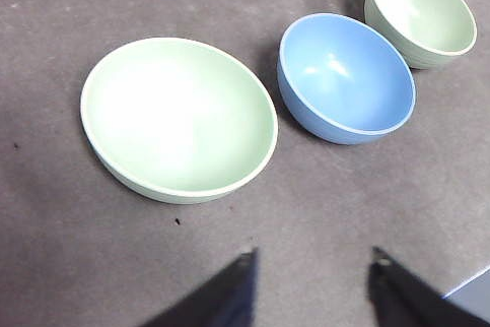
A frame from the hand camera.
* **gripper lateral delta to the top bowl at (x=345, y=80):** right by 3.3 centimeters
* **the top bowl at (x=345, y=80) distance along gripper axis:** 36.6 centimeters
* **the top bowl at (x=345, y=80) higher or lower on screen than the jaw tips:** higher
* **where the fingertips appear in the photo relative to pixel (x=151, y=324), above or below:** above
